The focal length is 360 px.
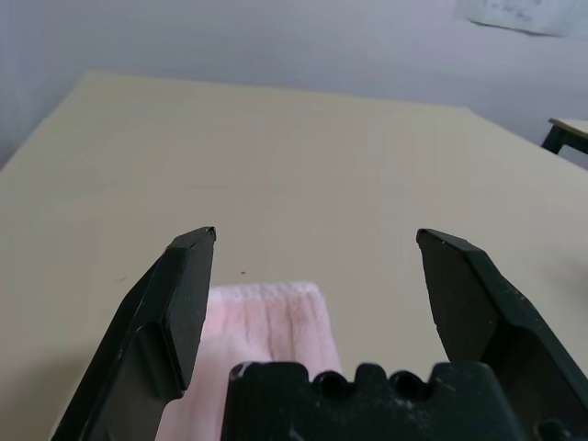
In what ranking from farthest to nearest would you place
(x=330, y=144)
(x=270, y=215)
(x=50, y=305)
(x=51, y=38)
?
1. (x=51, y=38)
2. (x=330, y=144)
3. (x=270, y=215)
4. (x=50, y=305)

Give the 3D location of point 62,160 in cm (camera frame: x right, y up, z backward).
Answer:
(-32.1, 8.6, -50.5)

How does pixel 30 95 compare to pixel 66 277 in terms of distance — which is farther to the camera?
pixel 30 95

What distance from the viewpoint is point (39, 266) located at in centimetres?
33.4

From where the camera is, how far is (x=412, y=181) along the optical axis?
2.058ft

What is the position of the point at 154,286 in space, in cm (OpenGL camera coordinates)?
(-3.2, -1.5, -8.5)

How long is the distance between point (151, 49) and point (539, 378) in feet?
4.02

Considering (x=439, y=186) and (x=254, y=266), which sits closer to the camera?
(x=254, y=266)

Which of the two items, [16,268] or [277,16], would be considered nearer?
[16,268]

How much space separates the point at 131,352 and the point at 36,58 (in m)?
1.25

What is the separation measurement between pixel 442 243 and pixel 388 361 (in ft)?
0.75

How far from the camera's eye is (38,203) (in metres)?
0.41

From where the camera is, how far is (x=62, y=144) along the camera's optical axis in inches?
21.47

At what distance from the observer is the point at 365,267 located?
1.331 ft

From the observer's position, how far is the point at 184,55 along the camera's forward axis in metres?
1.10

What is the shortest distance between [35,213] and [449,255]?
44.1cm

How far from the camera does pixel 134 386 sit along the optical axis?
0.07 m

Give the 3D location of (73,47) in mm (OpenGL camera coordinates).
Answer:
(-611, 490, -1012)

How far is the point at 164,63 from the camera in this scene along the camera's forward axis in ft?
3.60

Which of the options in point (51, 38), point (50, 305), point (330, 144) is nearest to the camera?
point (50, 305)

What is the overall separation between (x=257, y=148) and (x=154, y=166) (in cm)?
18.7

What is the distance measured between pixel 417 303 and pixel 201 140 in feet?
1.49

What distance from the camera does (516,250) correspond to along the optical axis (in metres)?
0.49
